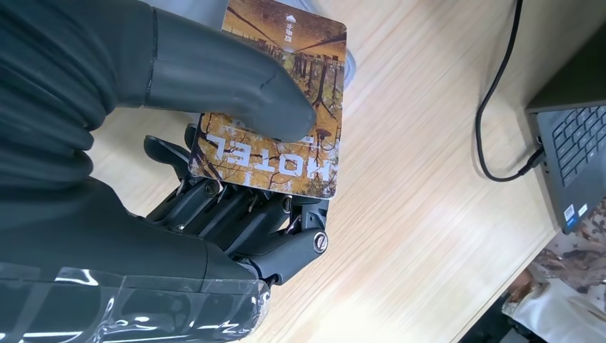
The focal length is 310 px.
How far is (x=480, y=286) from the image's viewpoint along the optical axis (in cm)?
41.4

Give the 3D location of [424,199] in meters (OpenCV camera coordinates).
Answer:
(0.120, 0.024, 0.302)

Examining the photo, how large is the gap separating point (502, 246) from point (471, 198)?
0.399ft

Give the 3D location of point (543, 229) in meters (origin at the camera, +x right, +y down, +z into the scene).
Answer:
(0.341, 0.075, 0.429)

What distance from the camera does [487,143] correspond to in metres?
0.314

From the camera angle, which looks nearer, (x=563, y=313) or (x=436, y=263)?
(x=436, y=263)

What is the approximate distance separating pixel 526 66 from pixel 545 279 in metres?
0.617

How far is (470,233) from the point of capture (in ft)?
1.174

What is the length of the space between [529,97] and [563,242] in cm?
56.3

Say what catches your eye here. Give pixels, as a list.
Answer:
- card (328, 82)

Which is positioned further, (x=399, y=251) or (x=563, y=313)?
(x=563, y=313)

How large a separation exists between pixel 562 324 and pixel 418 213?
0.626 meters

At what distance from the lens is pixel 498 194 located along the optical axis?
355 millimetres

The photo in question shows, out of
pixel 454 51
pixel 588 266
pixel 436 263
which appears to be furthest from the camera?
pixel 588 266

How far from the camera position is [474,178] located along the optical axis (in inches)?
12.79

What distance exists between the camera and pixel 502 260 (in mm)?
413

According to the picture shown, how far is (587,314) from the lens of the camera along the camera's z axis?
62.0cm

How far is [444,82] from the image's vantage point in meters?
0.260
